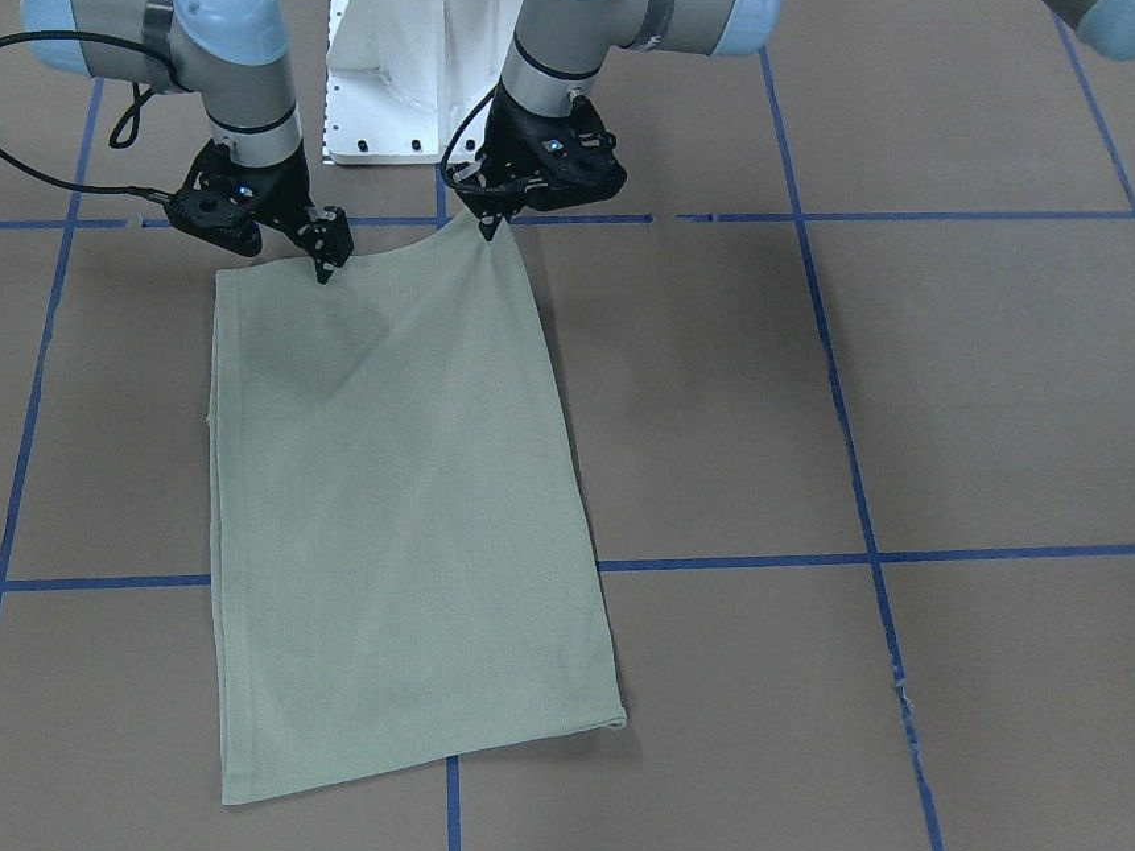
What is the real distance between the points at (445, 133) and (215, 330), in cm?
33.0
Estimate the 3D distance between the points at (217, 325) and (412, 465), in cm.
25.6
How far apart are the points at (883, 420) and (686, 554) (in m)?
0.257
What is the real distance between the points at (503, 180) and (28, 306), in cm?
50.8
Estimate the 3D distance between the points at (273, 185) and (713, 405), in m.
0.469
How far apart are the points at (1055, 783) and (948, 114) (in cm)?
77.2
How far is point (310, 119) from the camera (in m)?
1.051
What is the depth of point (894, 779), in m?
0.776
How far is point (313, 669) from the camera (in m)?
0.787
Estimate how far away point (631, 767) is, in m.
0.772
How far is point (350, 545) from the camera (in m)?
0.832
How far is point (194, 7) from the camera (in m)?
0.651
